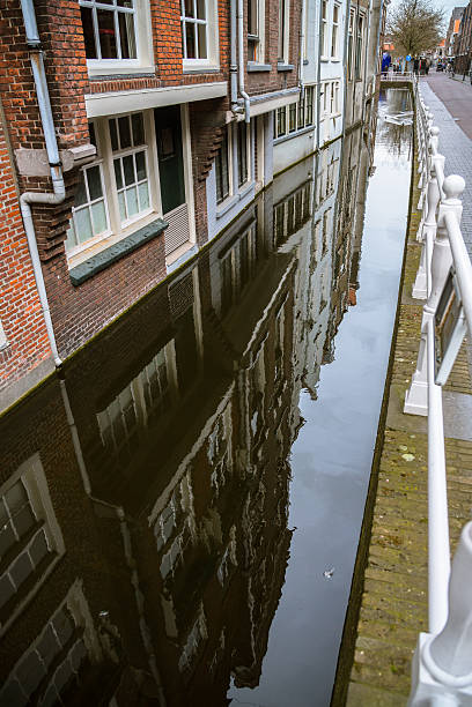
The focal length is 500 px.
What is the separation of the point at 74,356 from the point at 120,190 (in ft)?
8.35

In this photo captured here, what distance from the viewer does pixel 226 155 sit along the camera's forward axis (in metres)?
11.3

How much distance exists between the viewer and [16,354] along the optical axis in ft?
16.7

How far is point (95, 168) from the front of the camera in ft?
21.3

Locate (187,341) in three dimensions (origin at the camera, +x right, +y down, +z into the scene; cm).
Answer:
(-63, -16, 659)

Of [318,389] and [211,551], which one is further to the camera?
[318,389]

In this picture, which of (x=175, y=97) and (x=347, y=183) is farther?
(x=347, y=183)

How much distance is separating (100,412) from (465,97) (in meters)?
36.6

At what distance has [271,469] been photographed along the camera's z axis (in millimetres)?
4469

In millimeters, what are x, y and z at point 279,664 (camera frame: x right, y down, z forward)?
(252, 1808, 2924)

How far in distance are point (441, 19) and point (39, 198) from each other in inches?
3016

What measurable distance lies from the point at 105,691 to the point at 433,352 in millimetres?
2553

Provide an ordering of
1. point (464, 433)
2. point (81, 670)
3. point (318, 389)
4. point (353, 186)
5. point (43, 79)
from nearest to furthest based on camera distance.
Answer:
point (81, 670), point (464, 433), point (43, 79), point (318, 389), point (353, 186)

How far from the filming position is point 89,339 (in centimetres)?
639

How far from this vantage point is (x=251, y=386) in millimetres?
5590

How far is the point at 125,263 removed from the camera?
7.01 meters

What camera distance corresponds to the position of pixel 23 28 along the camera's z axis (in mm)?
4309

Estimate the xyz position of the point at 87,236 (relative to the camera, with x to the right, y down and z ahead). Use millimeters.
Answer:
(-1918, -1515, 6504)

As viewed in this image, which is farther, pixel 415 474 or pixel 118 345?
pixel 118 345

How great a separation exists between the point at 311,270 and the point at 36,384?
509 cm

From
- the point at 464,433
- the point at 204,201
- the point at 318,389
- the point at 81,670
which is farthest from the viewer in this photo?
the point at 204,201

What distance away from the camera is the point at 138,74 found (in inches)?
232

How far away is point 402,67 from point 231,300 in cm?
8149
